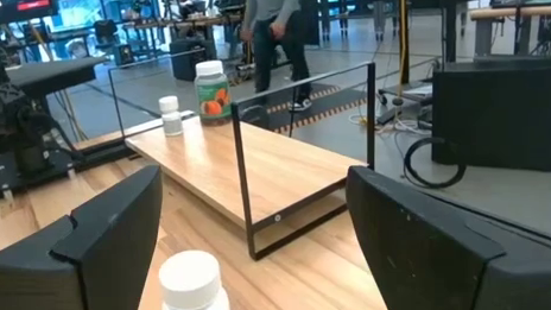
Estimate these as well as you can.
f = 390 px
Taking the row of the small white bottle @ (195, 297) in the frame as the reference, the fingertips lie above it.
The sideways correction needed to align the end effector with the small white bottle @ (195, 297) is 3 cm to the left.
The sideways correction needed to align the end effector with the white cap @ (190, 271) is 3 cm to the left.
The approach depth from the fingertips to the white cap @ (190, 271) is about 12 cm.
